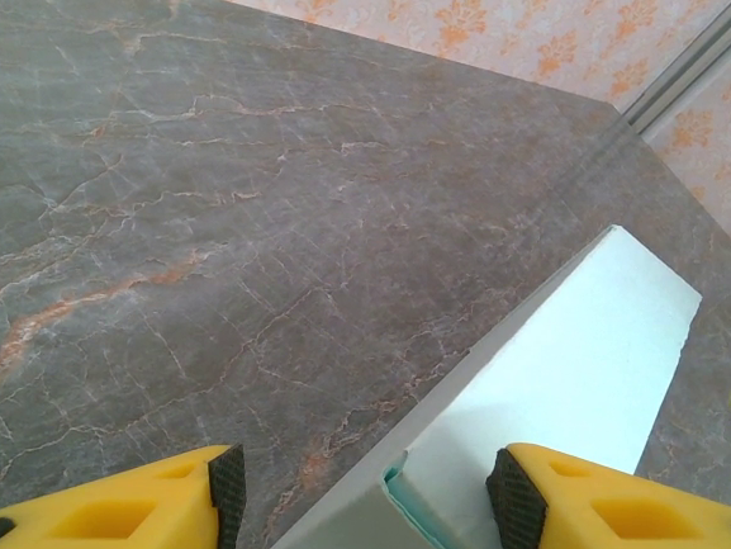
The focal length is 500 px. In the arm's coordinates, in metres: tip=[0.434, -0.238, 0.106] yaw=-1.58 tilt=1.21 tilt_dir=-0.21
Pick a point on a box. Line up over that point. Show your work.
Box: at (573, 360)
Spot straight below the gripper: (368, 469)
Gap right in the picture ≈ 0.055 m
Gap up in the picture ≈ 0.034 m
Picture right, in the arm's axes = (cos(yaw), sin(yaw)) = (cos(-1.58), sin(-1.58)) = (-0.009, -1.000)
Picture up, in the arm's axes = (-sin(yaw), cos(yaw)) = (1.000, -0.009)
Move = gap right × picture right + gap up × picture up = 0.055 × (-0.009, -1.000) + 0.034 × (1.000, -0.009) = (0.034, -0.055) m
New position = tip + move = (0.434, -0.238) + (0.034, -0.055) = (0.468, -0.293) m
Distance to move = √(0.034² + (-0.055)²) = 0.065 m
Lined up before the move (within 0.02 m)? 0.065 ≥ 0.02, so no
